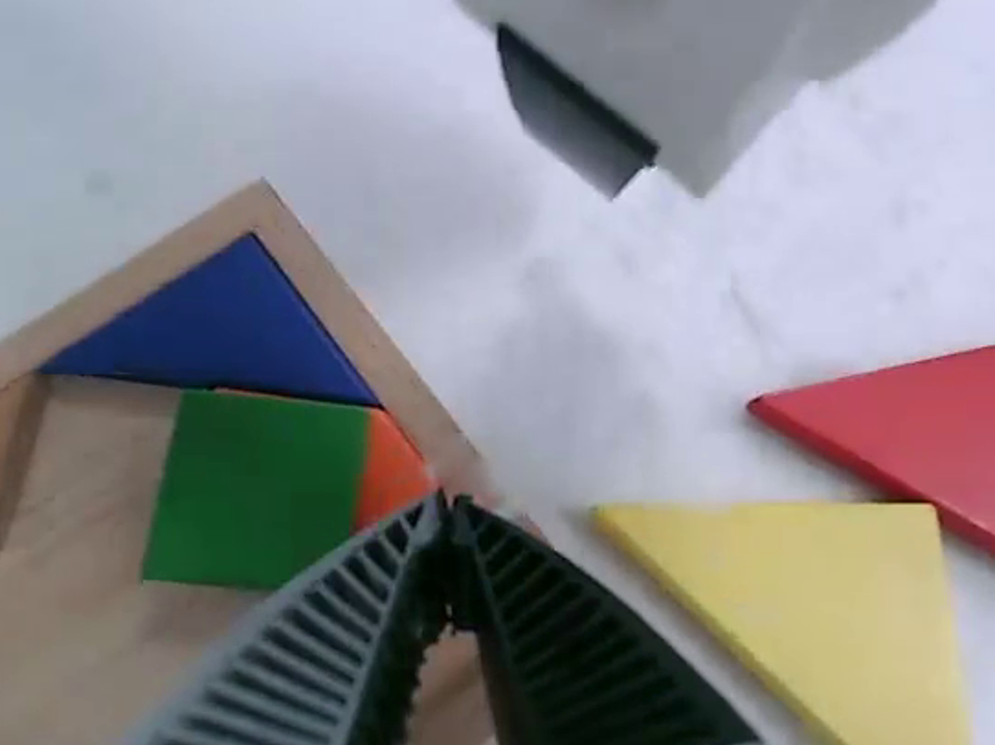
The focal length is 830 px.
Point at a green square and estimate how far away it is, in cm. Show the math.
Position in the image: (259, 485)
Edges: (161, 483), (358, 503)
Size in pixels = √((358 - 161)² + (503 - 483)²) = 198 px
Actual size ≈ 3.6 cm
Distance from the camera = focal length · actual size / size in pixels = 830 · 3.6 / 198 = 15.1 cm
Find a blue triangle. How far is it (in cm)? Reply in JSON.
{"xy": [212, 322], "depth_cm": 17.1}
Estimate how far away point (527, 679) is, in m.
0.090
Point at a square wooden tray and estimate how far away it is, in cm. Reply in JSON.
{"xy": [314, 285], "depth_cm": 17.5}
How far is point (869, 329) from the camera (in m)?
0.186
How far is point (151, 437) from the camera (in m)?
0.170
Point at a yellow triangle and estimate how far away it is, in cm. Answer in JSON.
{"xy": [810, 611], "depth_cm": 16.0}
